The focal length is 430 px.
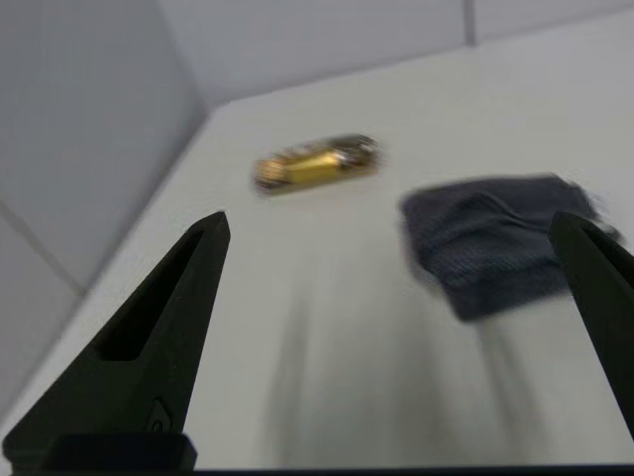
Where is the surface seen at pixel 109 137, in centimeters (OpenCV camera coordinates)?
(-20.7, -10.1, 45.3)

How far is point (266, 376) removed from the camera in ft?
0.809

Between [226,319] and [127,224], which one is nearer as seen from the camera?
[226,319]

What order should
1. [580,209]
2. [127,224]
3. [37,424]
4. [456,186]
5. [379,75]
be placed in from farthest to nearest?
[379,75] > [127,224] > [456,186] > [580,209] > [37,424]

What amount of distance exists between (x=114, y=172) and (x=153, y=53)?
194mm

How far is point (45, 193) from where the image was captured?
367mm

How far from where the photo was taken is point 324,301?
10.95 inches

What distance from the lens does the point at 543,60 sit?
46.2 centimetres

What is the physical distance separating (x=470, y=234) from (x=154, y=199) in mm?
357

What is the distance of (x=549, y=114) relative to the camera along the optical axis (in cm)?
37.1

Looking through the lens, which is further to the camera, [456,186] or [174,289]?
[456,186]

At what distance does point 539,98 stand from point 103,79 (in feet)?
1.437

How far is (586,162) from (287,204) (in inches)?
9.66

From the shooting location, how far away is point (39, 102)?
37.5cm

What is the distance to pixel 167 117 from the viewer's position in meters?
0.566

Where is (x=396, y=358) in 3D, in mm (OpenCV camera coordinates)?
(44, 66, 228)

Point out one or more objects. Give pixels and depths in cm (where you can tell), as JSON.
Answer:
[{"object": "clear-wrapped gold-and-brown snack", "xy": [317, 162]}, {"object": "crumpled dark grey cloth", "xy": [495, 240], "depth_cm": 21.8}]

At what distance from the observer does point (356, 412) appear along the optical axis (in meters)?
0.212
